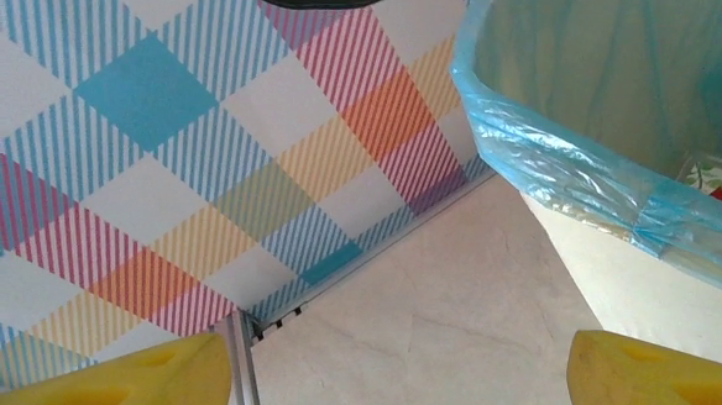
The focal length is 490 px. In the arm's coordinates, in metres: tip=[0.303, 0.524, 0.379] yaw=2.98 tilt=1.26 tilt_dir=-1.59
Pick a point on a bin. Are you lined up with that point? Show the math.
Bin: at (624, 43)
Going straight down, the gripper lands: below the image
Offset right in the image ≈ 0.112 m
Offset up in the image ≈ 0.261 m
Image right, in the arm's axes = (cos(yaw), sin(yaw)) = (cos(2.98), sin(2.98)) = (-0.987, 0.161)
Image up, in the arm's axes = (-sin(yaw), cos(yaw)) = (-0.161, -0.987)
Move = offset right · image right + offset up · image up = 0.112 · (-0.987, 0.161) + 0.261 · (-0.161, -0.987) = (-0.153, -0.240) m
Target = tip + move = (0.303, 0.524) + (-0.153, -0.240) = (0.150, 0.284) m
Distance to move = √((-0.153)² + (-0.240)²) = 0.285 m
Lined up (within 0.02 m)? 0.285 ≥ 0.02, so no
